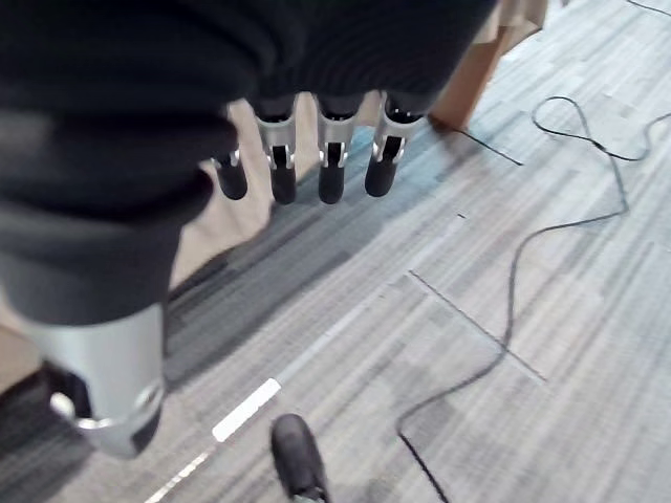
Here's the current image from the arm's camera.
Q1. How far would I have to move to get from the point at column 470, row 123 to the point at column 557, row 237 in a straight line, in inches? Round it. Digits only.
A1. 17

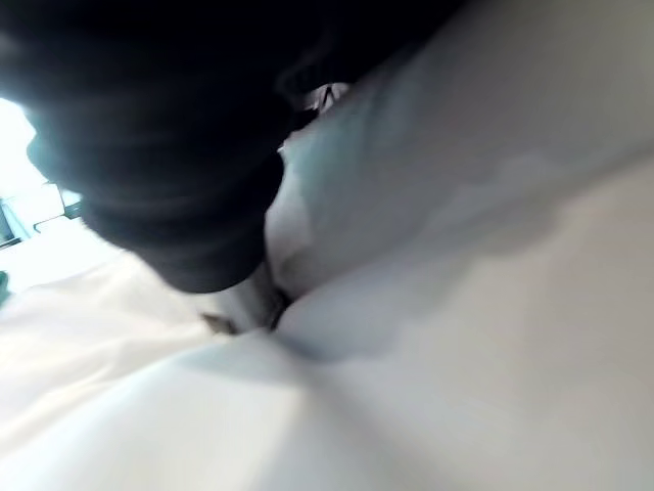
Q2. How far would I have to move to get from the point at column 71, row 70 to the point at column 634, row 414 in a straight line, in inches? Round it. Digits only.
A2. 7

